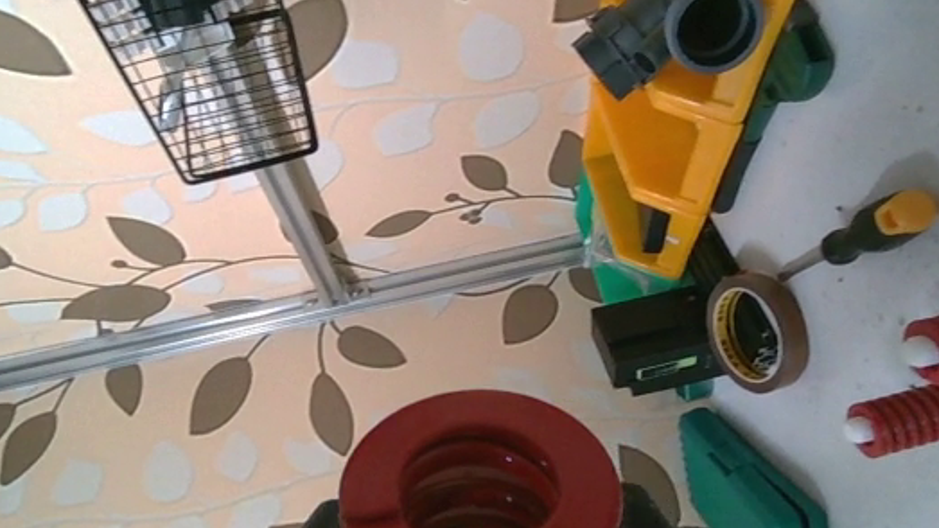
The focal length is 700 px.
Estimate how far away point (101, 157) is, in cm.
64.4
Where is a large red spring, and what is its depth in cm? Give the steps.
Pixel: (909, 419)
Edges: (902, 393), (915, 445)
Size in pixels = √((915 − 902)² + (445 − 393)²) = 54 px
Actual size ≈ 2.7 cm
Depth = focal length × actual size / size in pixels = 700 × 2.7 / 54 = 35.0 cm
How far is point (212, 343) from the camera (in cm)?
92.9
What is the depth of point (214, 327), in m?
0.920
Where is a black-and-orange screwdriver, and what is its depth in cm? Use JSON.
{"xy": [902, 216], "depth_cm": 36.3}
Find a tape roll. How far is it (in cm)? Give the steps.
Pixel: (765, 369)
Edges: (738, 275), (775, 388)
Size in pixels = √((775 − 738)² + (388 − 275)²) = 119 px
Actual size ≈ 9.4 cm
Depth = focal length × actual size / size in pixels = 700 × 9.4 / 119 = 55.3 cm
